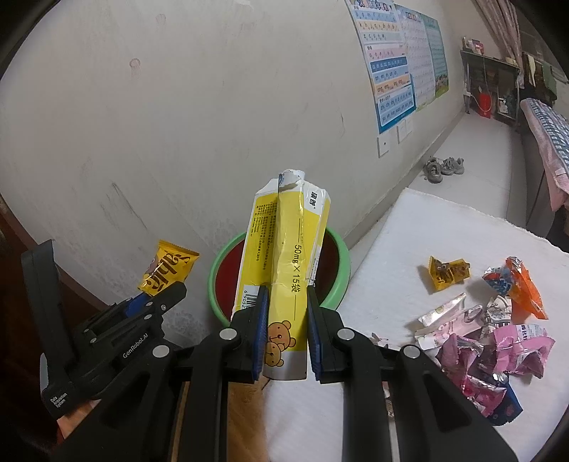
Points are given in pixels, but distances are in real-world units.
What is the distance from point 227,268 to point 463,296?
409mm

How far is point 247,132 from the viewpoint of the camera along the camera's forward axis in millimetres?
432

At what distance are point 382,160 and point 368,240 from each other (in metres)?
0.350

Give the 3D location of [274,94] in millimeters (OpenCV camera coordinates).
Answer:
(-27, -330, 419)

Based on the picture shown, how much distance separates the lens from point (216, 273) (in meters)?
0.385

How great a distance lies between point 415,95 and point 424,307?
1.048m

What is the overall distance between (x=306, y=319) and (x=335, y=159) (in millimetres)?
623

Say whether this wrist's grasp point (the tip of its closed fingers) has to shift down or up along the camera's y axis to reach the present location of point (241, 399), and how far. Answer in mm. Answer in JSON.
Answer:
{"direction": "down", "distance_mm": 164}

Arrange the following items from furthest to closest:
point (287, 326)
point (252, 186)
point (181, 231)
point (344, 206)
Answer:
point (344, 206) → point (252, 186) → point (181, 231) → point (287, 326)

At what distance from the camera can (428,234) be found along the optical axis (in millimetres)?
322

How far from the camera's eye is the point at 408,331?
9.49 inches

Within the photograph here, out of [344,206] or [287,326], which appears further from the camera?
[344,206]

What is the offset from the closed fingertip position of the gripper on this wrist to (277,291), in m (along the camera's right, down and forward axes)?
(-0.005, -0.012, -0.028)

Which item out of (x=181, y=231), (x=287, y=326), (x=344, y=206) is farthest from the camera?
(x=344, y=206)

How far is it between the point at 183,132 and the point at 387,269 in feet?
1.435

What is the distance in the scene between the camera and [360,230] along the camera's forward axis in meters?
0.896

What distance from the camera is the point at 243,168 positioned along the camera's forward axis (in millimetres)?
471

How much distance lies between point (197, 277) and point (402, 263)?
1.535ft

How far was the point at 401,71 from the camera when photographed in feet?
2.041

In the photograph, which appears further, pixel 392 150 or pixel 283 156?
pixel 392 150

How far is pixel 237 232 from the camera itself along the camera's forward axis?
21.35 inches

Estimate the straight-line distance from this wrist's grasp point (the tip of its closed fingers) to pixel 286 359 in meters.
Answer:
0.045

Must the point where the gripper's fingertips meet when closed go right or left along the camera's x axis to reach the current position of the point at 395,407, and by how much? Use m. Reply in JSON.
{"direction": "right", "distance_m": 0.034}

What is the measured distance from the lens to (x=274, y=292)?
0.332 feet

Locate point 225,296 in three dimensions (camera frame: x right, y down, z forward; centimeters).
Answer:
(-11.2, 10.7, 38.5)

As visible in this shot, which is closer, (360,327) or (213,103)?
(360,327)

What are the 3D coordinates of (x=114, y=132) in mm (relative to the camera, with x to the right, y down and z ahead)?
(-306, -190, 265)
